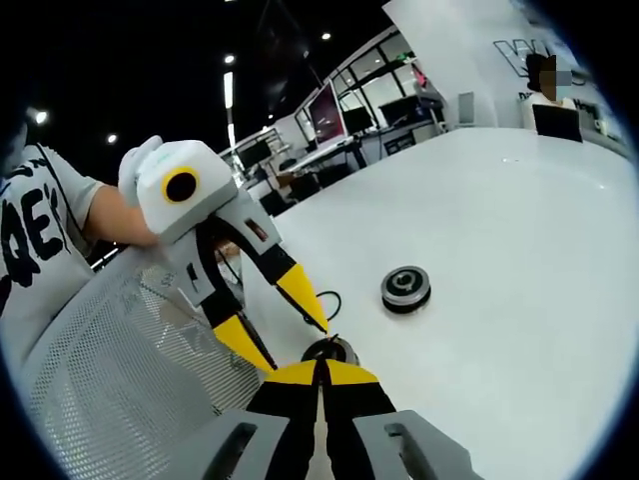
**Question:** depth of the spot at (398, 346)
**Answer:** The spot at (398, 346) sits about 137 millimetres away.

**Question:** what is distance of the spot at (284, 316) to the camera
**Answer:** The depth is 222 millimetres.

**Question:** So is the spot at (363, 273) further from the camera than 90 millimetres, would you say?
**Answer:** Yes

